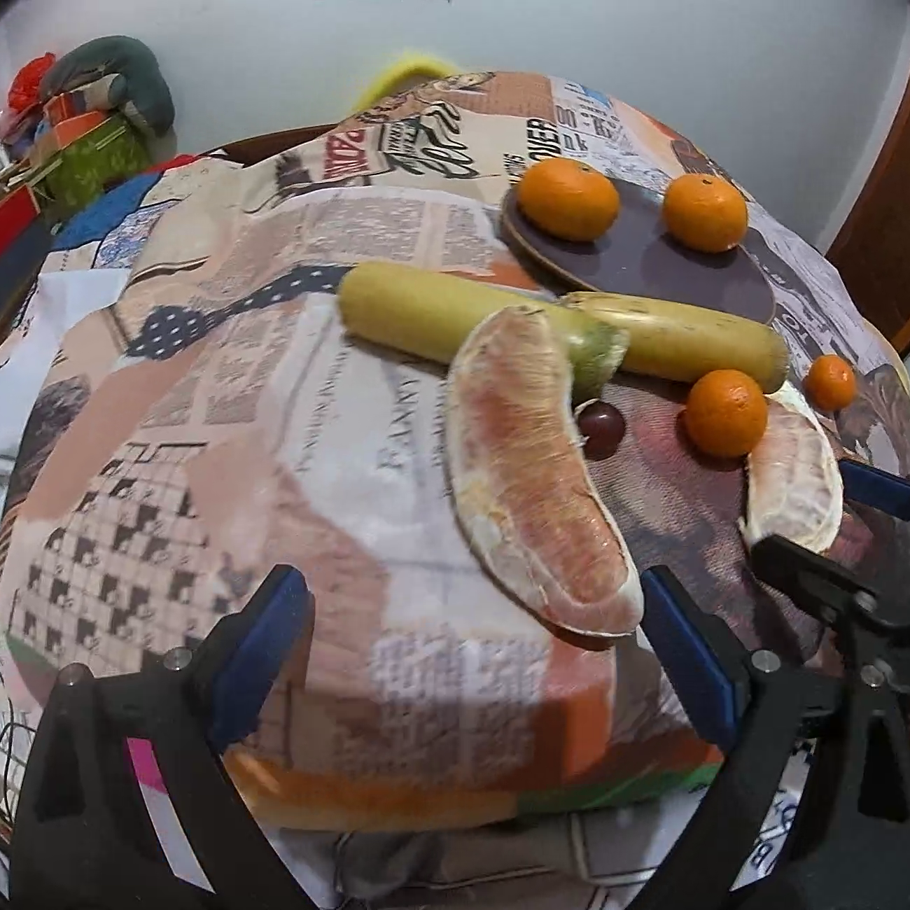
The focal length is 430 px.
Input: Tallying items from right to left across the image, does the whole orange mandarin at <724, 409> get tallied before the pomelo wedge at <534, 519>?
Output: yes
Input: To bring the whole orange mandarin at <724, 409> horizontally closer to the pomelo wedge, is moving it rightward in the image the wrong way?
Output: yes
